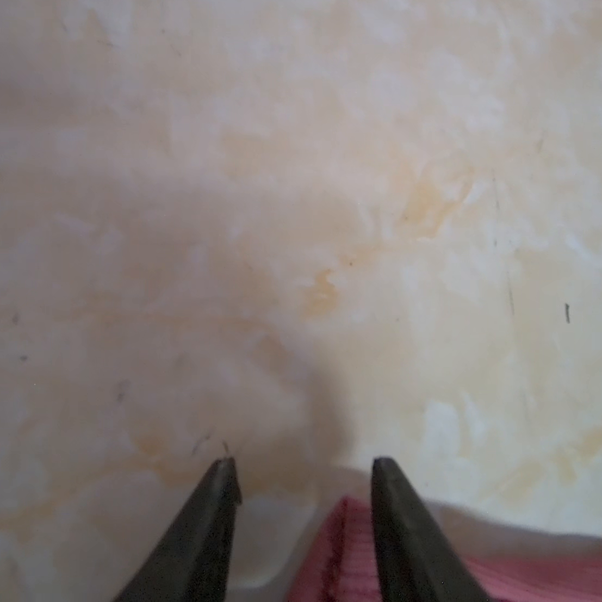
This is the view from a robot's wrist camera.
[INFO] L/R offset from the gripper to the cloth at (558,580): 7.9 cm to the right
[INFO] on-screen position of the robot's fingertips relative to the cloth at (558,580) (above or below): above
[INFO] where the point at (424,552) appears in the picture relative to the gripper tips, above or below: below
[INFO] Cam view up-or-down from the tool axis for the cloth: down
